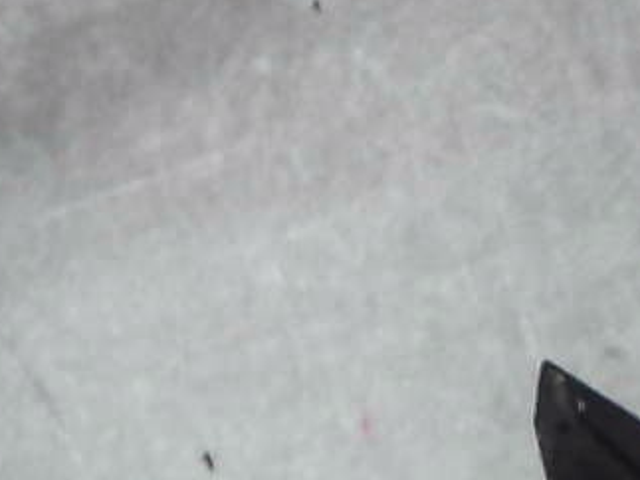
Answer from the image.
The spot at pixel [137, 393] is at a depth of 24 cm.
Along the camera's viewing axis, the spot at pixel [46, 129] is 23 cm out.
The spot at pixel [149, 242] appears at a camera distance of 24 cm.
The z-distance from the camera to the spot at pixel [337, 42] is 24 cm.
Between the spot at pixel [430, 163] and the spot at pixel [450, 197], the distance is 1 cm.
